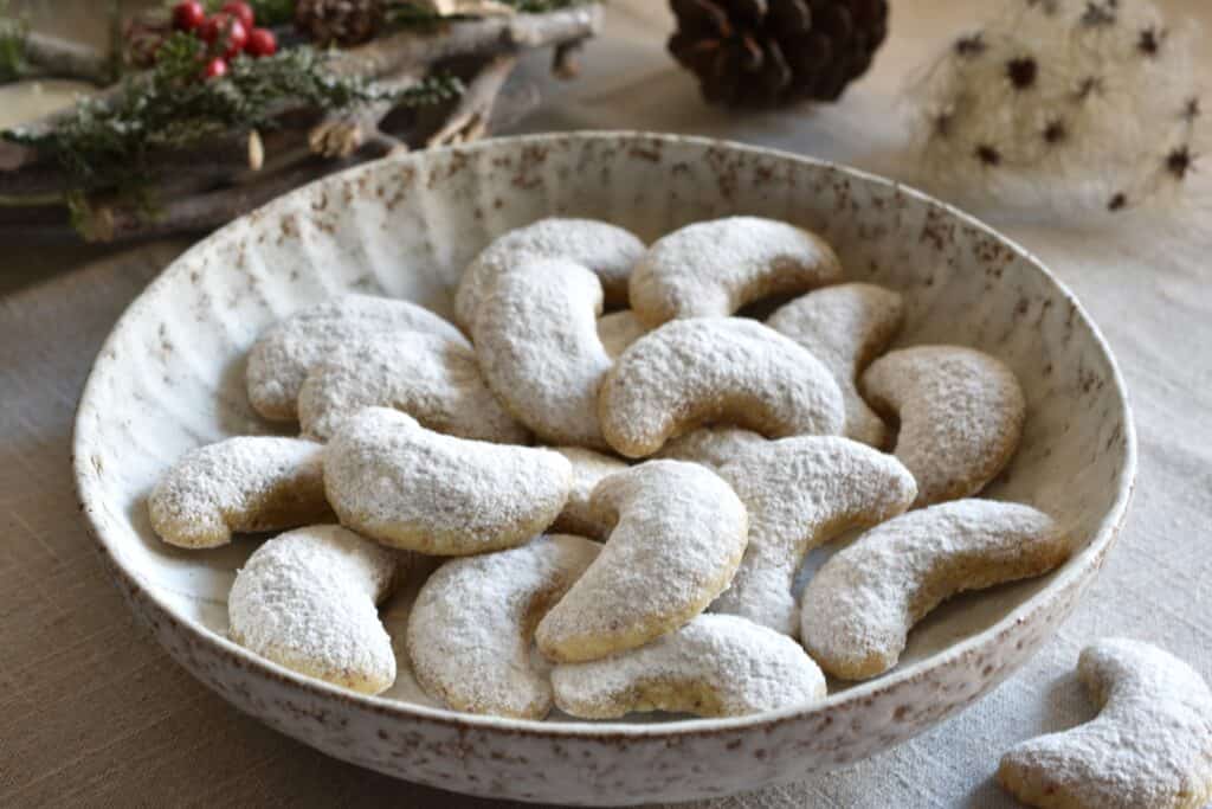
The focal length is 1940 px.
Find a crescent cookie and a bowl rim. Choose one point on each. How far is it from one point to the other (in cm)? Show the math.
Crescent cookie: at (695, 673), depth ~ 43.3 cm
Bowl rim: at (603, 726), depth ~ 39.9 cm
Difference across the image ~ 2.1 cm
Depth difference = 43.3 - 39.9 = 3.4 cm
Straight-line distance = sqrt(difference across the image**2 + depth difference**2) = sqrt(2.1**2 + 3.4**2) = 4.0 cm
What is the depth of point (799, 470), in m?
0.479
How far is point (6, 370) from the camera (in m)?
0.591
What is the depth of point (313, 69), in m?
0.639
